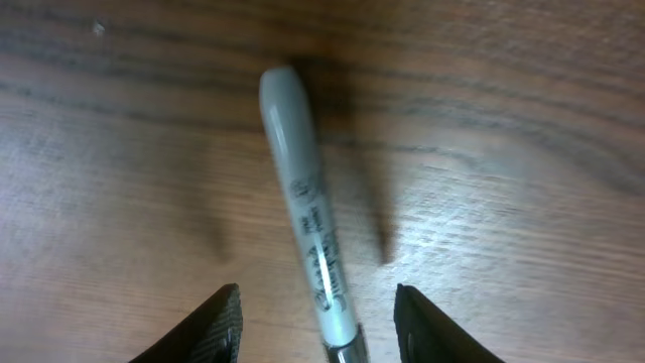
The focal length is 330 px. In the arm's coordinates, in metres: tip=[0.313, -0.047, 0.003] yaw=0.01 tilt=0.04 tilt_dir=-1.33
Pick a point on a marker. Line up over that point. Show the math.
Marker: at (307, 222)
Going straight down, the gripper lands at: (318, 292)
Error right in the picture ≈ -0.004 m
Error up in the picture ≈ 0.025 m
Picture right, in the arm's axes = (cos(yaw), sin(yaw)) = (cos(0.01), sin(0.01)) = (1.000, 0.010)
Picture up, in the arm's axes = (-sin(yaw), cos(yaw)) = (-0.010, 1.000)
Move = error right · picture right + error up · picture up = -0.004 · (1.000, 0.010) + 0.025 · (-0.010, 1.000) = (-0.004, 0.025) m
Target = tip + move = (0.313, -0.047) + (-0.004, 0.025) = (0.309, -0.022) m
Distance to move = √((-0.004)² + 0.025²) = 0.025 m
Lined up before the move (within 0.02 m)? 0.025 ≥ 0.02, so no
